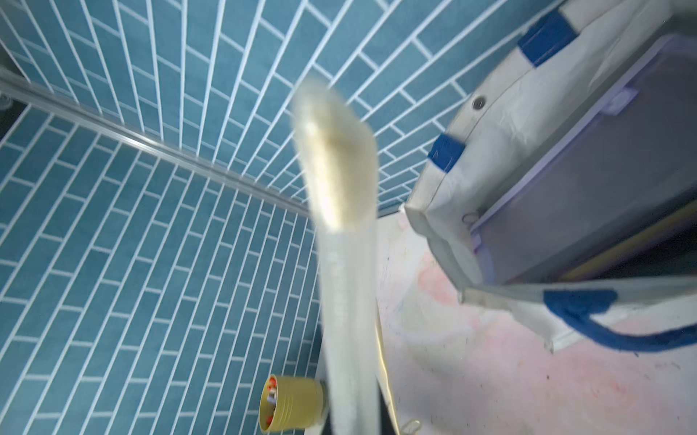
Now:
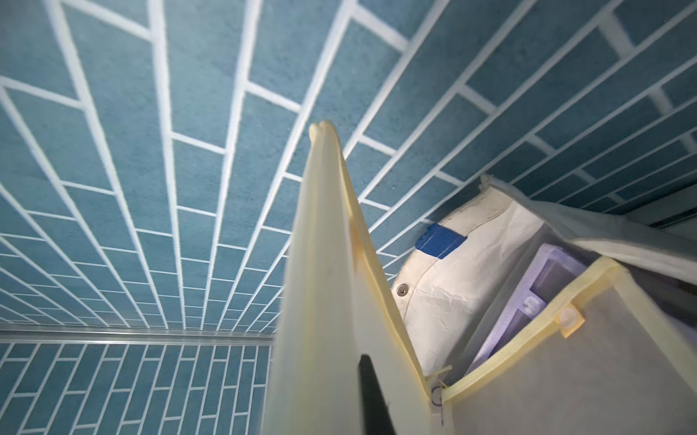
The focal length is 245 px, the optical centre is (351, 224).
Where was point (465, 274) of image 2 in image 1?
[545, 101]
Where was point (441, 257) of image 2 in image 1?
[537, 64]
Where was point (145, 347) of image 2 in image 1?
[175, 166]
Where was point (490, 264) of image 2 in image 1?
[575, 94]
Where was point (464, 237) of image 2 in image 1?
[576, 34]
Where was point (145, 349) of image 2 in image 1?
[174, 168]
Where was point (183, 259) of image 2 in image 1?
[259, 25]
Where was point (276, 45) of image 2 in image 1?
out of view
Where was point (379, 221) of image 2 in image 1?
[481, 20]
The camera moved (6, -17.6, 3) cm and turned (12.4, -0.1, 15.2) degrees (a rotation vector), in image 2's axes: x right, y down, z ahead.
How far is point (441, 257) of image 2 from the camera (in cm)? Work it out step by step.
In image 1: (537, 64)
Lens distortion: small, but non-square pixels can throw off triangulation
Depth ≈ 26.2 cm
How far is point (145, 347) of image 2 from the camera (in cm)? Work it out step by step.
In image 1: (175, 166)
Lens distortion: small, but non-square pixels can throw off triangulation
Depth ≈ 64.4 cm
